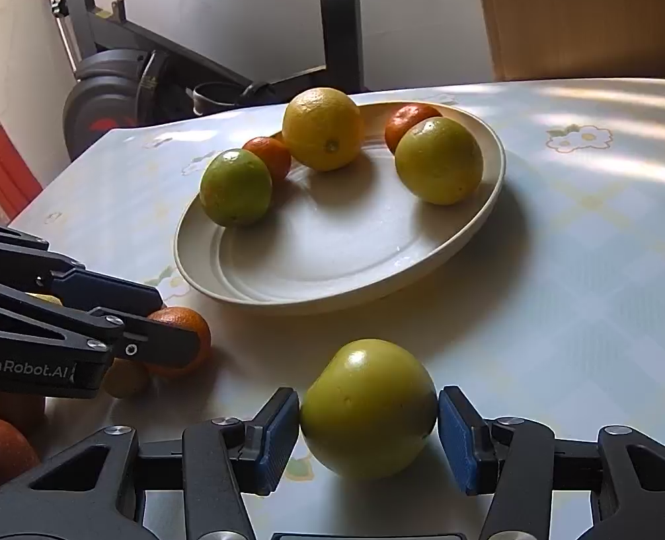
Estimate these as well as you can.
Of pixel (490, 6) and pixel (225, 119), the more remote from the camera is pixel (225, 119).
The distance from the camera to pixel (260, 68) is one hundred sixteen centimetres.
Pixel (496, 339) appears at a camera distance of twenty centimetres.
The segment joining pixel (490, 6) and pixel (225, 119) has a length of twenty-nine centimetres.
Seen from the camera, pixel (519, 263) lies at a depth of twenty-two centimetres.
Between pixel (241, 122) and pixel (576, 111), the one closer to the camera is pixel (576, 111).
